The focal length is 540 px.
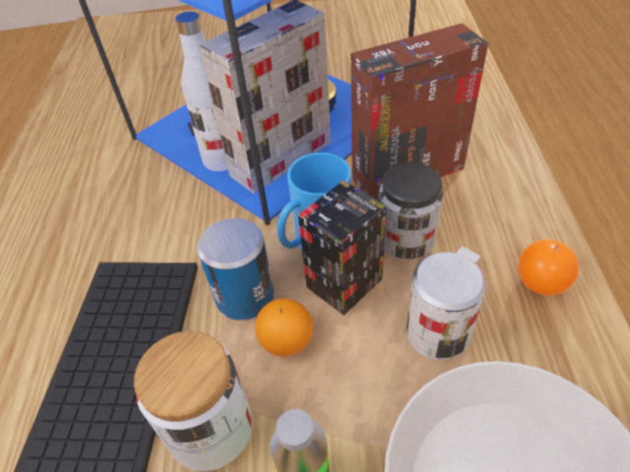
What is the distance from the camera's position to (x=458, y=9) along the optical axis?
3.785ft

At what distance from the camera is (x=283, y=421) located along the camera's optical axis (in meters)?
0.445

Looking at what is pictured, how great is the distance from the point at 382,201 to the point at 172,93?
1.734ft

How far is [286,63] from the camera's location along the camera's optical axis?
2.316 feet

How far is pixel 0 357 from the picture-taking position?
649 mm

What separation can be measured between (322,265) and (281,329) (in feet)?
0.286

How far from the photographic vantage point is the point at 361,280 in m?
0.642

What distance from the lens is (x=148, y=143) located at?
894 mm

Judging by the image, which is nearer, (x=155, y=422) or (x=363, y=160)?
(x=155, y=422)

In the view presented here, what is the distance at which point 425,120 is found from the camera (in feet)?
2.338

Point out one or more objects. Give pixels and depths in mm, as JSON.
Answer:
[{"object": "jar", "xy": [410, 209], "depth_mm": 638}, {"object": "box", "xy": [343, 245], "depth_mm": 560}, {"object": "can", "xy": [236, 267], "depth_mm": 582}]

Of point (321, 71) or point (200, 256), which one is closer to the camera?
point (200, 256)

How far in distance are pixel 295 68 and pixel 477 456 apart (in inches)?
20.33

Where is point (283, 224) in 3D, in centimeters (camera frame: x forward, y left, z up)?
(65.3, 3.7, 1.4)

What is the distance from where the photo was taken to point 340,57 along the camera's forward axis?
1.050m

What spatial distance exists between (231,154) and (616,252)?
1520 mm

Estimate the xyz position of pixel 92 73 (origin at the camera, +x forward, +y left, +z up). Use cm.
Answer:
(105.9, 43.0, 31.5)

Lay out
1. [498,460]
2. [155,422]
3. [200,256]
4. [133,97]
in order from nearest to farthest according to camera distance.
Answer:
[155,422] → [498,460] → [200,256] → [133,97]
